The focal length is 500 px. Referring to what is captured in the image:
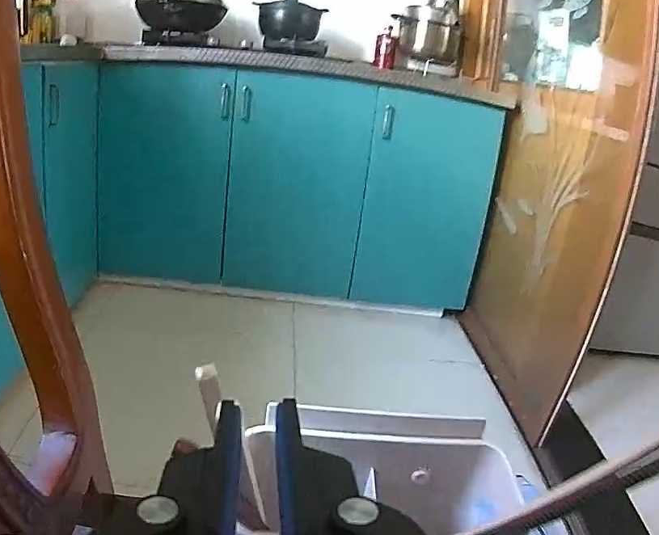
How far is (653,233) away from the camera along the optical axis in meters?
1.35

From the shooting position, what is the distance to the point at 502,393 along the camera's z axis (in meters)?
1.37

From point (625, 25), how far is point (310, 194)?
982 mm

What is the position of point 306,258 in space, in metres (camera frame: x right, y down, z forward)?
(-0.069, -0.029, 1.518)

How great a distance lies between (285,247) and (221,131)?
1.298 feet

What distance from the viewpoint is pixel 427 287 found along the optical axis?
5.263ft

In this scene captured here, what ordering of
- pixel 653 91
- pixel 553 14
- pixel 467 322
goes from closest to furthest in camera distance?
1. pixel 653 91
2. pixel 553 14
3. pixel 467 322

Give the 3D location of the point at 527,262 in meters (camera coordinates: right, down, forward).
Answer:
(0.560, -0.020, 1.328)

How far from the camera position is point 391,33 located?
161.0 centimetres

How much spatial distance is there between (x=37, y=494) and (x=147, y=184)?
1.27m

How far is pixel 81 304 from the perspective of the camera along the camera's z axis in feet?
4.51

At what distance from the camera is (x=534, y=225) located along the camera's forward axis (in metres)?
1.30

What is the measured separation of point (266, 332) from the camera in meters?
1.44

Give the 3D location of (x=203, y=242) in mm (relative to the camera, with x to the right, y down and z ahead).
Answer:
(-376, -78, 1460)

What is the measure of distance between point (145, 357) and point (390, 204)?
82.6 centimetres

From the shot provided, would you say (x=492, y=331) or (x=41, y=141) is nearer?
(x=41, y=141)

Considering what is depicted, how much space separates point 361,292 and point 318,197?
0.34m

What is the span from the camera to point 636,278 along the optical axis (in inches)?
55.69

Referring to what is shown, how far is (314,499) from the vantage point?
0.09m

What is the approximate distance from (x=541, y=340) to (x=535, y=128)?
58.2cm

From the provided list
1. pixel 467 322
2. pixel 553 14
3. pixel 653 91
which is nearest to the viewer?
pixel 653 91

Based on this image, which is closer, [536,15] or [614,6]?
[614,6]

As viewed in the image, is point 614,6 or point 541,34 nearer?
point 614,6
